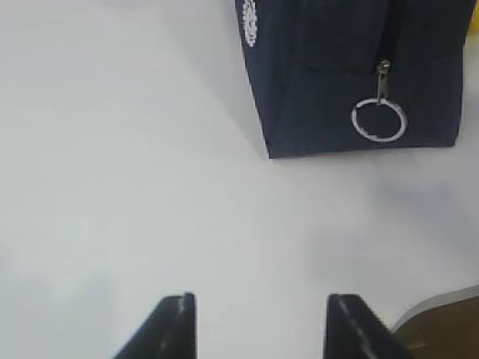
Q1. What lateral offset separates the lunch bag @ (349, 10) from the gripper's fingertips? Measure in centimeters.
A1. right by 5 cm

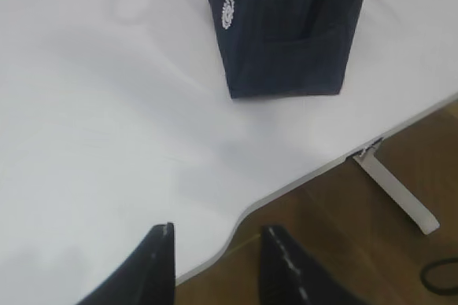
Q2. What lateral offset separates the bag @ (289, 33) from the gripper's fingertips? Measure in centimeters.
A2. right by 7 cm

